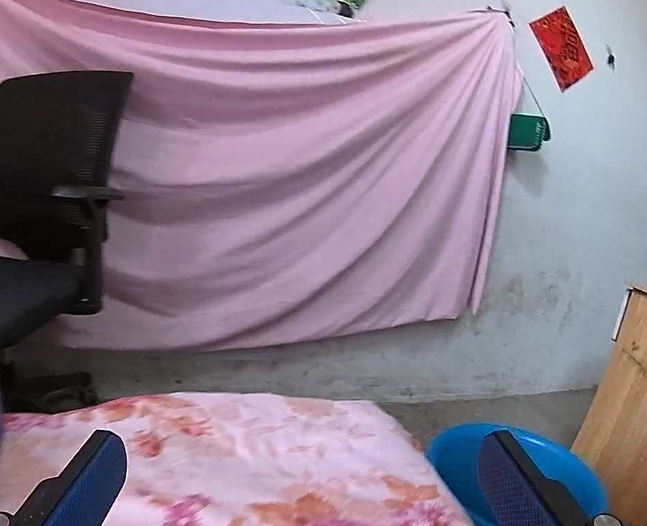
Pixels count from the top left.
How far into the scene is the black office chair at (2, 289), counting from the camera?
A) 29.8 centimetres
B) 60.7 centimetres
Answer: B)
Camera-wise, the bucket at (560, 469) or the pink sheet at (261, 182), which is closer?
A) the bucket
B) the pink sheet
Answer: A)
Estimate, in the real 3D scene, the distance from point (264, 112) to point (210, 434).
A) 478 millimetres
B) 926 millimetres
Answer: B)
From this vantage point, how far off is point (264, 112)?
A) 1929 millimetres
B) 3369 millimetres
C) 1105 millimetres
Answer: C)
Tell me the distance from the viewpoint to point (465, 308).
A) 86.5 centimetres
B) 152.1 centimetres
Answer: B)
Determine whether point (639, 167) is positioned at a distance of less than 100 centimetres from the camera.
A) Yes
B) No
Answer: B)
